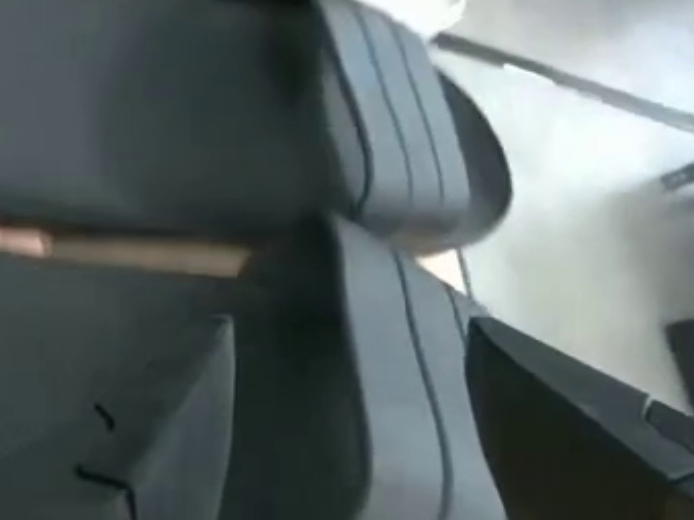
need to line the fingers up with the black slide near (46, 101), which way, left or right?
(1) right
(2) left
(2)
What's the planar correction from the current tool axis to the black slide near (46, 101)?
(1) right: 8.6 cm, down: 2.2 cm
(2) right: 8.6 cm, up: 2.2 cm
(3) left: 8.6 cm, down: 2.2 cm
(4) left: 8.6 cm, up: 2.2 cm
(4)
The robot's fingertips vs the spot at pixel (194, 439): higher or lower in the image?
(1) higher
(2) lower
(1)
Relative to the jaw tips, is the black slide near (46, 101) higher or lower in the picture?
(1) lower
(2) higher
(2)
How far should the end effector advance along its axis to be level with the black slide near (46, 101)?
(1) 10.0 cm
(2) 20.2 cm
(1)
